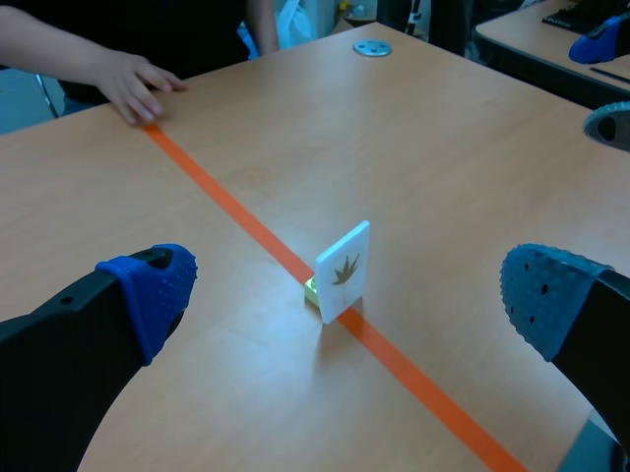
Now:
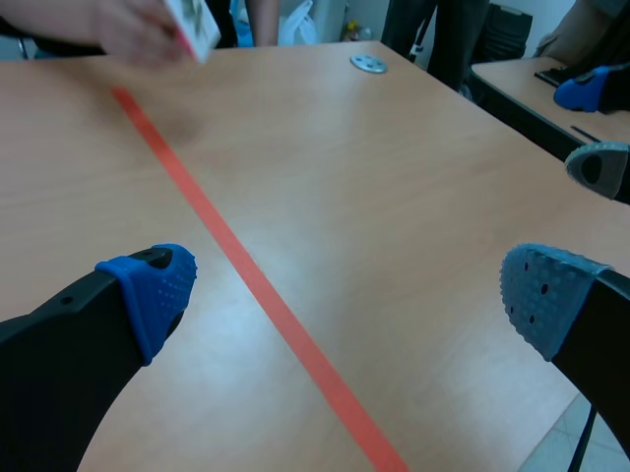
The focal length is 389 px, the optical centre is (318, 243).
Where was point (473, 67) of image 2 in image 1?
[478, 28]
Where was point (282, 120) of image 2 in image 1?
[301, 123]
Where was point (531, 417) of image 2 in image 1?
hidden
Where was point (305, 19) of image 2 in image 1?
[297, 10]
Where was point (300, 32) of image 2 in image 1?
[295, 24]
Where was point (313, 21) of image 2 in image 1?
[305, 9]
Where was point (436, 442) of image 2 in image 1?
[504, 403]
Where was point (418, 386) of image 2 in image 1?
[478, 354]
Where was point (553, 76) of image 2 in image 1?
[562, 18]
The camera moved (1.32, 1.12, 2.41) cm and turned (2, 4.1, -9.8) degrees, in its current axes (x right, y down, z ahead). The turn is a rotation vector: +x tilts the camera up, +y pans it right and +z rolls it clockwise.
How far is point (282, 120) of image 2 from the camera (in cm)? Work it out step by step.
Match in image 1: (301, 123)
Lens distortion: small
With the camera's turn undone = (301, 123) rotated by (-2, -4.1, 9.8) degrees = (293, 134)
Disparity in y = 134 - 120 = 14 px
Pixels from centre = 134 - 243 = -109 px
Depth = (focal length * move down - pixels from centre * move ahead) / disparity = (389 * 1.12 - (-109) * 2.41) / 14 = (435.68 - (-262.69)) / 14 = 698.37 / 14 = 49.9 cm
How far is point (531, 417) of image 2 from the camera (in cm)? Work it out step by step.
Match in image 1: hidden, so can't triangulate
Estimated depth ~ 31.2 cm
